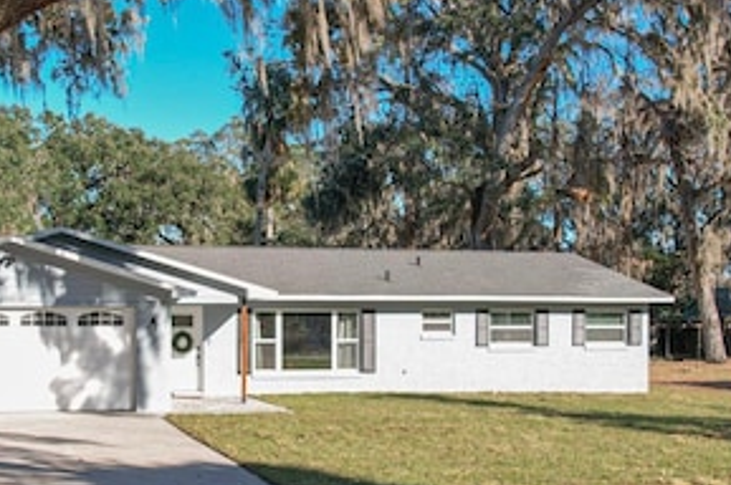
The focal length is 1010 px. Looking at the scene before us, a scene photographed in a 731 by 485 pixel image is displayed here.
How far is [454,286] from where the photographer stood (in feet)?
73.7

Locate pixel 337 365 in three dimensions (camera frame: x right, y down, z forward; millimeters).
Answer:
(-616, 2635, 21663)

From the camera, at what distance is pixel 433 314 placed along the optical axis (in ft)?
73.0

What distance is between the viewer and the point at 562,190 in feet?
99.9

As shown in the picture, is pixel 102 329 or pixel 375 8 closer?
pixel 375 8

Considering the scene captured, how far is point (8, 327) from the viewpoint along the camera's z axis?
55.0ft

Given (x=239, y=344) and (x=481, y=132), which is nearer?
(x=239, y=344)

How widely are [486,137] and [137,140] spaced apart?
16851 mm

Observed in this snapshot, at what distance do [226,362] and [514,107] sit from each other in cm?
1190

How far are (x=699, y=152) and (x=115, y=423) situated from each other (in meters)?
22.9

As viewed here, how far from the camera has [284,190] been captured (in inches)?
1372

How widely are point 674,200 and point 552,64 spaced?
1248 centimetres

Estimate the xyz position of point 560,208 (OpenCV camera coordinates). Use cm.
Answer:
(599, -101, 3288)

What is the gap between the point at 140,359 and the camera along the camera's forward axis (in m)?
17.3

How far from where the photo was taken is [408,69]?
29.1 meters

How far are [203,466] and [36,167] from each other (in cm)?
3027

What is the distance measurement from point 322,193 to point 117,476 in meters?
21.5

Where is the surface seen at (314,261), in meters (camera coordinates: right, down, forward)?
(-1.20, 0.45, 23.51)

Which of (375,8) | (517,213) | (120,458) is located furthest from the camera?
(517,213)

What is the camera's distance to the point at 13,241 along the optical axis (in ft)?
54.1

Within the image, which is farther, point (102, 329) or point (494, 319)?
point (494, 319)

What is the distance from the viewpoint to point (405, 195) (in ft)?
98.7

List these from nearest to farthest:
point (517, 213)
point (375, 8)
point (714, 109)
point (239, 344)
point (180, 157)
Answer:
point (375, 8)
point (239, 344)
point (714, 109)
point (517, 213)
point (180, 157)
